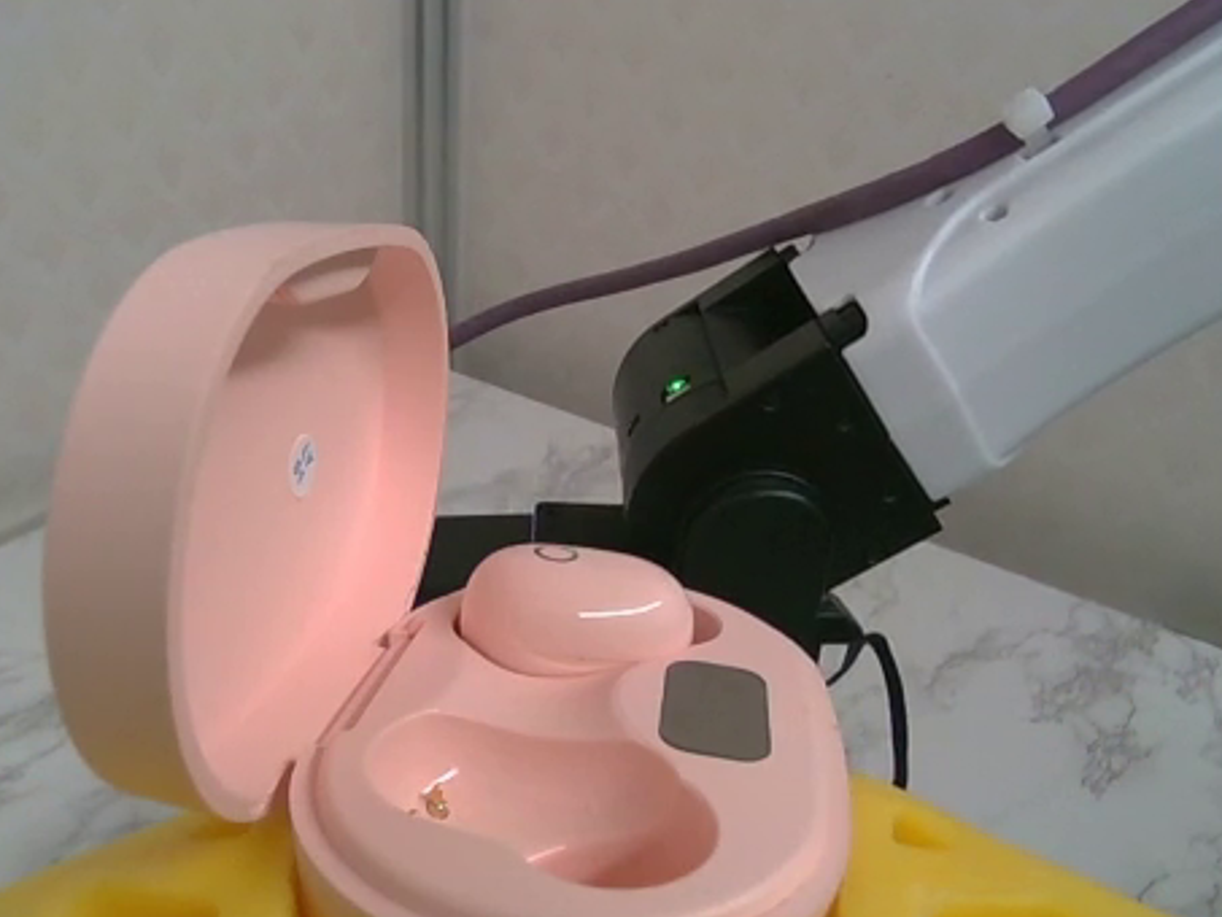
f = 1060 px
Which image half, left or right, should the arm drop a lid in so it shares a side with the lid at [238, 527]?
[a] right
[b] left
b
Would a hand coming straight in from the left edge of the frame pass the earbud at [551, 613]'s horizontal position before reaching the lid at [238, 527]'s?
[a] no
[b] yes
a
